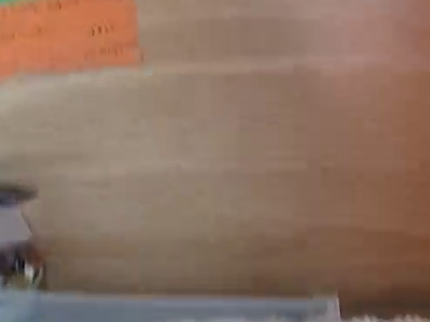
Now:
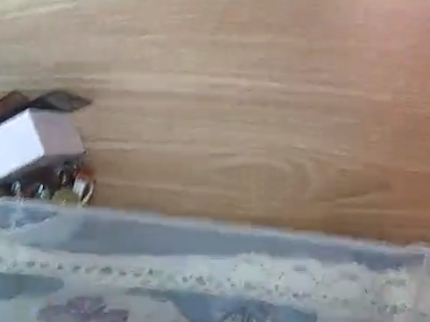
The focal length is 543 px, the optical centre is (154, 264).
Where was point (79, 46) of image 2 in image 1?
[19, 143]
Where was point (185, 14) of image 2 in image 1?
[108, 108]
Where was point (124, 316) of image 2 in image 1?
out of view
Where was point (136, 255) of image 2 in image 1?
out of view
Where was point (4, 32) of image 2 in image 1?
out of view
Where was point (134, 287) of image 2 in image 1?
out of view
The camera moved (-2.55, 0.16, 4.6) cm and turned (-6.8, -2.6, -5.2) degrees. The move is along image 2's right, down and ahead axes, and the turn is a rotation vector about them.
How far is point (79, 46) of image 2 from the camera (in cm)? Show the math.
Match in image 1: (19, 143)
Lens distortion: too large to triangulate
Estimated depth ≈ 37.9 cm
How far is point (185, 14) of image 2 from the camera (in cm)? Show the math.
Match in image 1: (108, 108)
Lens distortion: too large to triangulate
Estimated depth ≈ 34.4 cm
